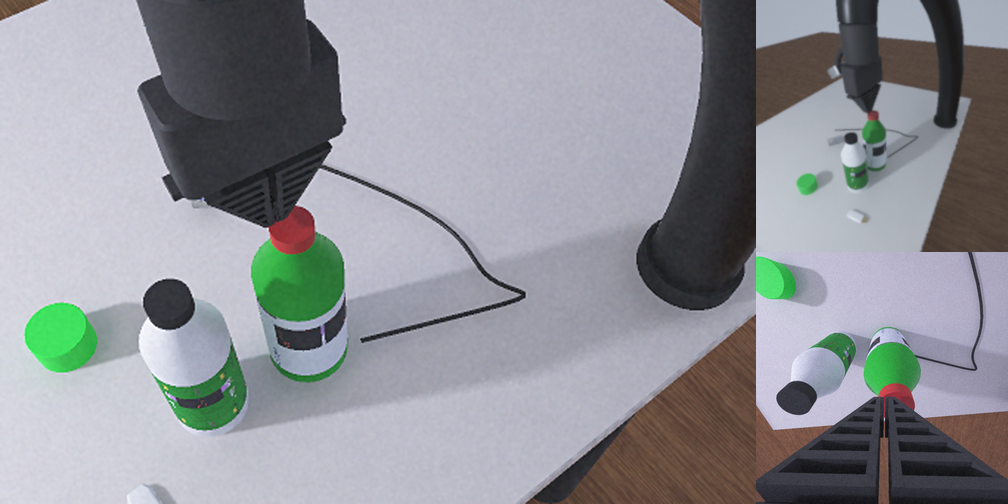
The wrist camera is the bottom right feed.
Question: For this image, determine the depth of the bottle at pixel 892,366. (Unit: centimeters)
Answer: 13.4

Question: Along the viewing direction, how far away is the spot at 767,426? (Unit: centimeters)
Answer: 129.5

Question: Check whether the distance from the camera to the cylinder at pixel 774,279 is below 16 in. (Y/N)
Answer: Y

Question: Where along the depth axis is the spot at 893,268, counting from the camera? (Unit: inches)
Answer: 8.6

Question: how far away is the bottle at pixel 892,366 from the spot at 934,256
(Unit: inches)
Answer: 7.9

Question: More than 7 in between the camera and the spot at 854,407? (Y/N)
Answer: Y

